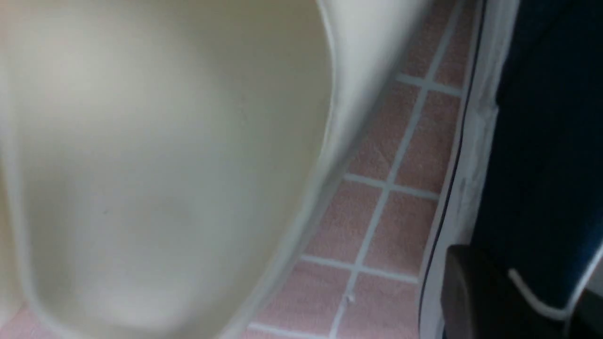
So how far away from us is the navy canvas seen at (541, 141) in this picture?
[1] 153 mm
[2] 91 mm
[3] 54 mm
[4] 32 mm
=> 2
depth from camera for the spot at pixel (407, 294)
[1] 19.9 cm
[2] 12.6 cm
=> 1
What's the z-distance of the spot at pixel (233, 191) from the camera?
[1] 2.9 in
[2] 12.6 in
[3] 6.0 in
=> 3
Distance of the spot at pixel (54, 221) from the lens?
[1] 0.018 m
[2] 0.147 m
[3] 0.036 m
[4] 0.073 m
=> 2
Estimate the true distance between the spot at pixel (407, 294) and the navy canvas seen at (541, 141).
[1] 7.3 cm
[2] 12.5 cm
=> 2
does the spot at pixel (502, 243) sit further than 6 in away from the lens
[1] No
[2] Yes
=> 1
